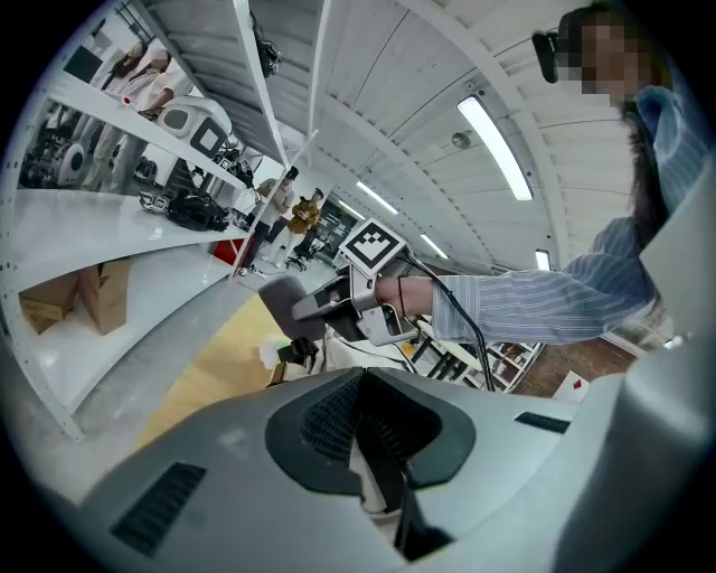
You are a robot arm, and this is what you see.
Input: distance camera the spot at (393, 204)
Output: About 14.6 feet
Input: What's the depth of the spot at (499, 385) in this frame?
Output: About 8.6 feet
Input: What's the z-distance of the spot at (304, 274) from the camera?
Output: About 12.9 feet
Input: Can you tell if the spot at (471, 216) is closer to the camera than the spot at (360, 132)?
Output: No
